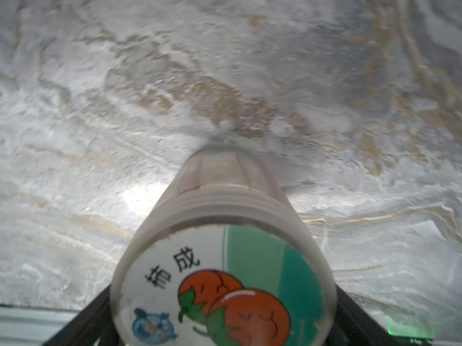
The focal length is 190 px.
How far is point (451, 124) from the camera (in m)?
0.14
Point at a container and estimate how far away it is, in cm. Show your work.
Position in the image: (224, 276)
Edges: (128, 246), (317, 246)
Apparent size = 317 - 128 = 189 px
Physical size ≈ 6.4 cm
Depth = focal length · physical size / apparent size = 190 · 6.4 / 189 = 6.4 cm
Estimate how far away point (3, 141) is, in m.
0.16
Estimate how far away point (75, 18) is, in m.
0.13
